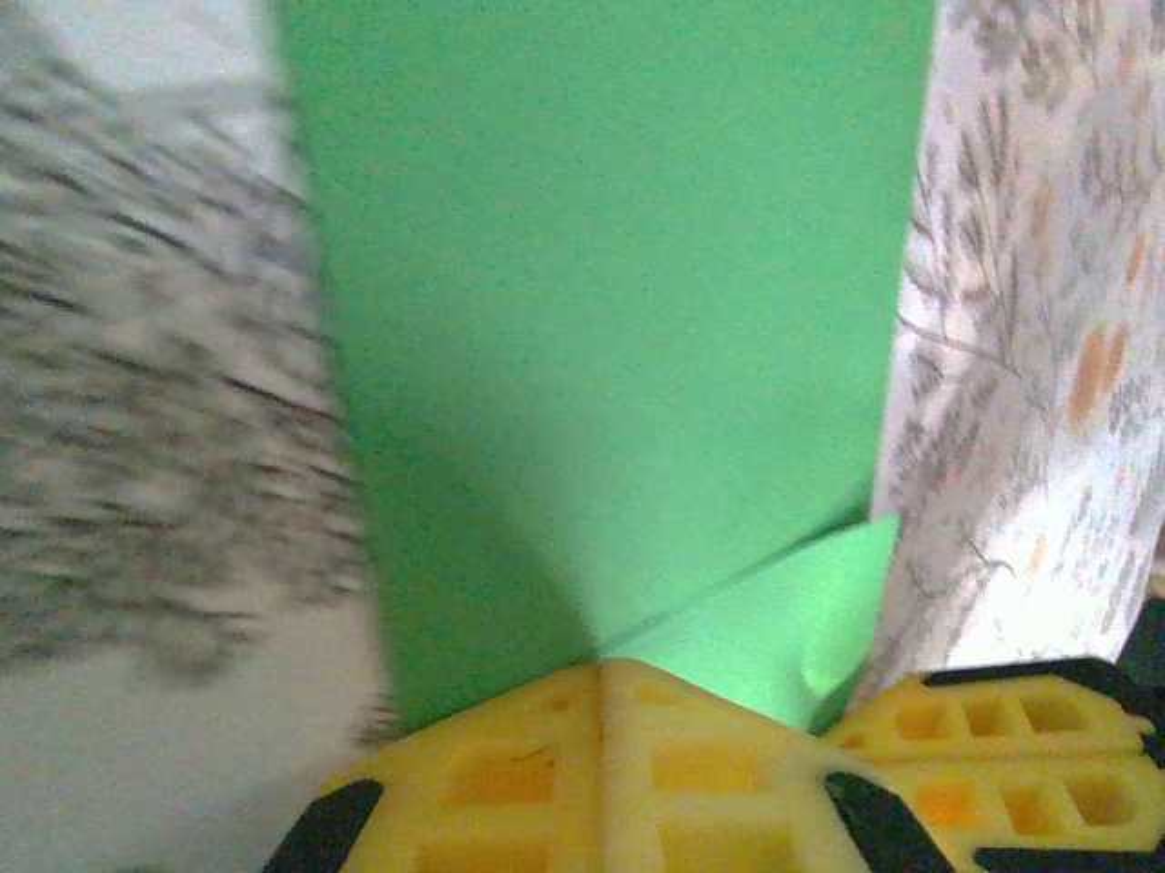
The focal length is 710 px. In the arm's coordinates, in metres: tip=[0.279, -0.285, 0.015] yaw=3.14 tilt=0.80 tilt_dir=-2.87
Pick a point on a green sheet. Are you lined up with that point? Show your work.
Green sheet: at (612, 222)
Where the gripper would land if it went straight down: (591, 690)
Gap right in the image ≈ 0.002 m
Gap up in the image ≈ 0.060 m
Image right, in the arm's axes = (cos(yaw), sin(yaw)) = (cos(3.14), sin(3.14)) = (-1.000, 0.002)
Image up, in the arm's axes = (-sin(yaw), cos(yaw)) = (-0.002, -1.000)
Move = gap right × image right + gap up × image up = 0.002 × (-1.000, 0.002) + 0.060 × (-0.002, -1.000) = (-0.002, -0.060) m
Goal = tip + move = (0.279, -0.285) + (-0.002, -0.060) = (0.277, -0.345) m
Distance to move = √((-0.002)² + (-0.060)²) = 0.060 m
Lined up (within 0.02 m)? 0.060 ≥ 0.02, so no
